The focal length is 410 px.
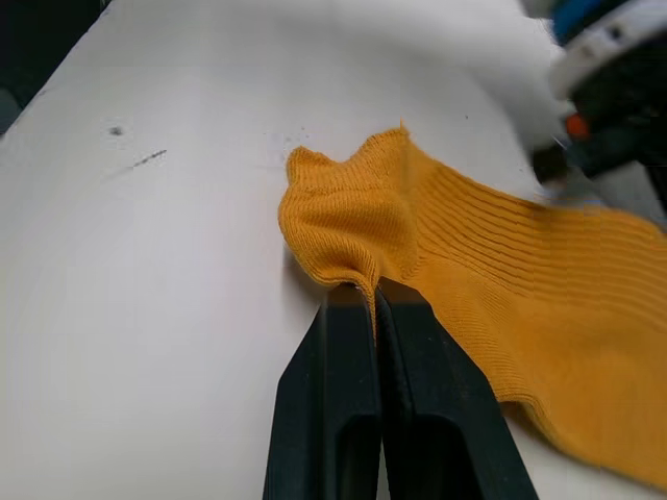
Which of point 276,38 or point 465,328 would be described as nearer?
point 465,328

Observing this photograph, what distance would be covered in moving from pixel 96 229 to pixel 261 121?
6.7 cm

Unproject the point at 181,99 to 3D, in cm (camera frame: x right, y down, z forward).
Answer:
(-5.4, -5.4, 14.6)

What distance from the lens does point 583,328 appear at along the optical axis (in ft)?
0.411

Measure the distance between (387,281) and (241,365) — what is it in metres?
0.040

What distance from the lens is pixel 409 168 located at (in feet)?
0.436

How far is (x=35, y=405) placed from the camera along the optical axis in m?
0.086

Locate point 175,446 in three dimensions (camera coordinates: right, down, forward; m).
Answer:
(-0.034, 0.042, 0.087)

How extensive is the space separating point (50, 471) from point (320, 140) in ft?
0.389

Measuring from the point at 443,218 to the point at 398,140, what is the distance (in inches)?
1.16

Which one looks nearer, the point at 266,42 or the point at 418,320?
the point at 418,320

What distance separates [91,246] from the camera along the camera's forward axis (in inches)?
4.26

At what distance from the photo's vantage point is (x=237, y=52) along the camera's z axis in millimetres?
168

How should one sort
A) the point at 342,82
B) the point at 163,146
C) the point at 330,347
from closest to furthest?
the point at 330,347 < the point at 163,146 < the point at 342,82

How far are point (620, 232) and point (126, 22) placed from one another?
0.202 m

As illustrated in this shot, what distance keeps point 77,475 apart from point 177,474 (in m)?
0.019

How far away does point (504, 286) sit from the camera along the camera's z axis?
0.130 m

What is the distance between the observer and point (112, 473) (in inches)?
3.24

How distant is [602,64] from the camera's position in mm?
135

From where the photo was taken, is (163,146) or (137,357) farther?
(163,146)

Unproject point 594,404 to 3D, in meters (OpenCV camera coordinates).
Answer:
(0.074, 0.044, 0.115)

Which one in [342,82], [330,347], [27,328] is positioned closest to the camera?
[330,347]

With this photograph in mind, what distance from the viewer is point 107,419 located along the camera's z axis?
8.7 centimetres
